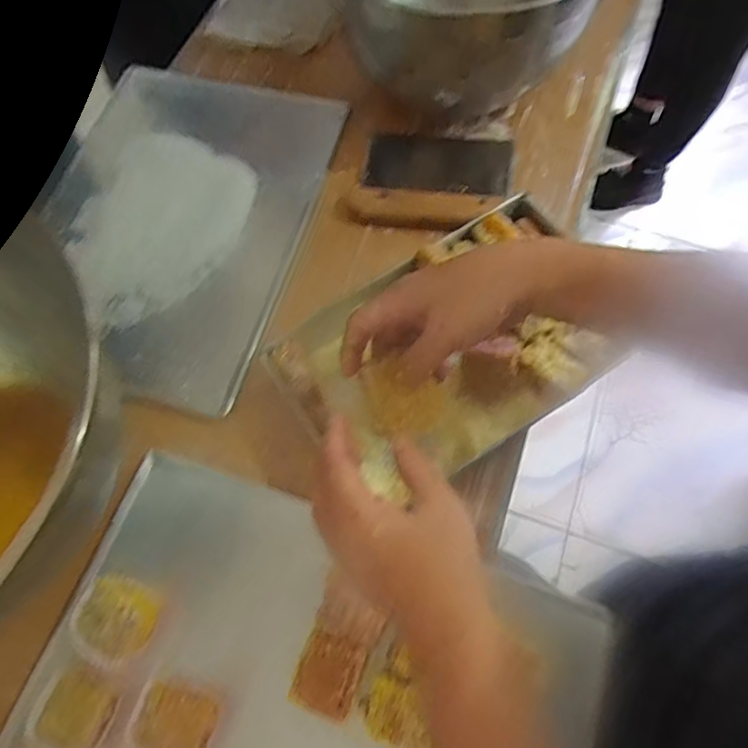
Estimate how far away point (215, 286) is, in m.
0.52
